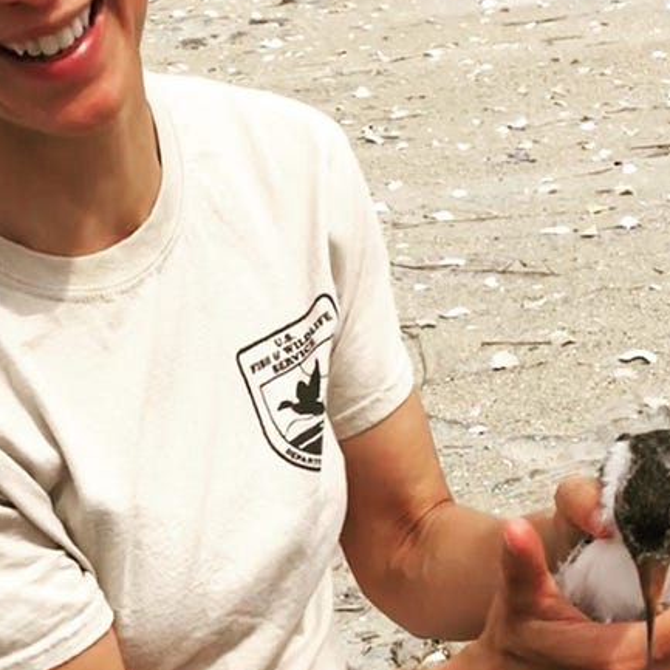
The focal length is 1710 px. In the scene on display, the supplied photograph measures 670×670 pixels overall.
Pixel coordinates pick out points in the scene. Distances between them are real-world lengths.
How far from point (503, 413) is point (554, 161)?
2763 millimetres

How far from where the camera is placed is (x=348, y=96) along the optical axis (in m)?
9.32

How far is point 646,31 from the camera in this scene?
9.98 meters

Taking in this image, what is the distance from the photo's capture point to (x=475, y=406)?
217 inches

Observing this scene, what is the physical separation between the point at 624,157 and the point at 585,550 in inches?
235

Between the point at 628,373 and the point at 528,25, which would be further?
the point at 528,25

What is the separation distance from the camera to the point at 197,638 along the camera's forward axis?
214 centimetres

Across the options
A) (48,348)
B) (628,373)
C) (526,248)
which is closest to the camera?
(48,348)

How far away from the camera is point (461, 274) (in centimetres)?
666

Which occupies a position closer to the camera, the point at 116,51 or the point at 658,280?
the point at 116,51

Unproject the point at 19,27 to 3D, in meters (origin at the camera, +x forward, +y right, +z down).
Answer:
(2.02, -0.37, -0.36)

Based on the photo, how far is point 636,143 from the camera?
316 inches

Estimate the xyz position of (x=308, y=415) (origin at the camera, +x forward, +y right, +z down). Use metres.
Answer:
(2.31, -0.04, 0.11)

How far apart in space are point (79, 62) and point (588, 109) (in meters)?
6.80

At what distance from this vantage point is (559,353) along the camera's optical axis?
582 centimetres

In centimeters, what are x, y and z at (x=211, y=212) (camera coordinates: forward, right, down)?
(227, -16, -16)

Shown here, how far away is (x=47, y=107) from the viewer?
2069 millimetres

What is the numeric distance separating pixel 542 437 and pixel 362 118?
13.0 ft

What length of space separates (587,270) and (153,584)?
466cm

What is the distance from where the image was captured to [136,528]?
6.78 feet

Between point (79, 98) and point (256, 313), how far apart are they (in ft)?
1.22

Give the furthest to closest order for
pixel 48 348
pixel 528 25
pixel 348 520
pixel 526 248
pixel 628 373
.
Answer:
1. pixel 528 25
2. pixel 526 248
3. pixel 628 373
4. pixel 348 520
5. pixel 48 348

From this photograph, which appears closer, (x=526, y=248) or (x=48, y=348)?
(x=48, y=348)
